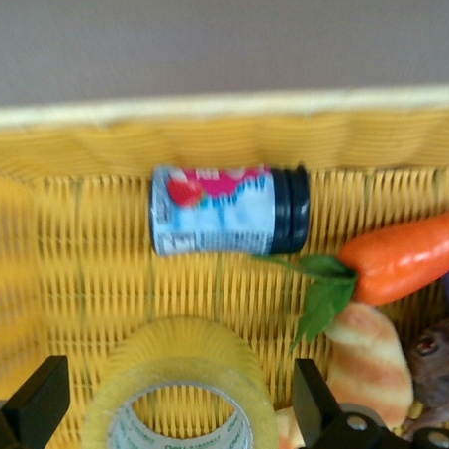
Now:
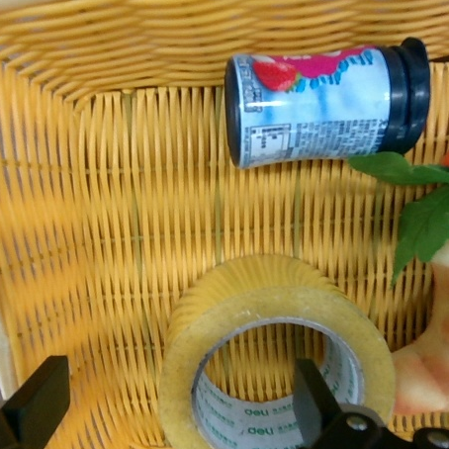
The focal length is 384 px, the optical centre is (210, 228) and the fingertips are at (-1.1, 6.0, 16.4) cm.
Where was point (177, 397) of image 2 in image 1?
[96, 439]
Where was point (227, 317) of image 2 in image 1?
[140, 379]
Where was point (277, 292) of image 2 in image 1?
[181, 361]
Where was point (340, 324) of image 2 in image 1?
[233, 390]
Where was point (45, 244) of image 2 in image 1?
[0, 301]
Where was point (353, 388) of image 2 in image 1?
[245, 440]
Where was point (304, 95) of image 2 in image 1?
[206, 212]
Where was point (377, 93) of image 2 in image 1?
[265, 213]
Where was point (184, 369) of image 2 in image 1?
[103, 417]
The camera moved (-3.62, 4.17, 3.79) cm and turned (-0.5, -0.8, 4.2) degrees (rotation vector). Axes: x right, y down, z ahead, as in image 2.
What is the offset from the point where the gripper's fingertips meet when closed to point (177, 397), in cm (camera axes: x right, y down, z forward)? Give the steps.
Same point in image 1: (96, 439)
Lens distortion: small
Without the rotation = (96, 439) rotated by (0.5, 0.8, -4.2) degrees = (118, 441)
Parallax in x = 118 - 177 = -59 px
Pixels from centre = 118 - 210 = -92 px
Depth = (focal length * move right - pixels from centre * move ahead) / parallax = (384 * (-3.62) - (-92) * 3.79) / (-59) = (-1390.08 - (-348.68)) / (-59) = -1041.4 / (-59) = 17.7 cm
Right of the camera = (x - centre x) * depth / focal length = (177 - 210) * 17.7 / 384 = -1.5 cm
Down from the camera = (y - centre y) * depth / focal length = (397 - 228) * 17.7 / 384 = 7.8 cm
From the fingertips = (right, down, depth) - fingertips = (-1.5, 7.8, 17.7) - (-1.1, 6.0, 16.4) = (-0.4, 1.8, 1.3) cm
Between the fingers? no
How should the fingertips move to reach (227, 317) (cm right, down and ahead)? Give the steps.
Same point in image 1: (140, 379)
Lens distortion: small
Without the rotation = (140, 379) rotated by (0.5, 0.8, -4.2) degrees = (157, 379)
Parallax in x = 157 - 227 = -70 px
Pixels from centre = 157 - 210 = -53 px
Depth = (focal length * move right - pixels from centre * move ahead) / parallax = (384 * (-3.62) - (-53) * 3.79) / (-70) = (-1390.08 - (-200.87)) / (-70) = -1189.21 / (-70) = 17.0 cm
Right of the camera = (x - centre x) * depth / focal length = (227 - 210) * 17.0 / 384 = 0.8 cm
Down from the camera = (y - centre y) * depth / focal length = (317 - 228) * 17.0 / 384 = 3.9 cm
From the fingertips = (right, down, depth) - fingertips = (0.8, 3.9, 17.0) - (-1.1, 6.0, 16.4) = (1.9, -2.1, 0.6) cm
Between the fingers? no
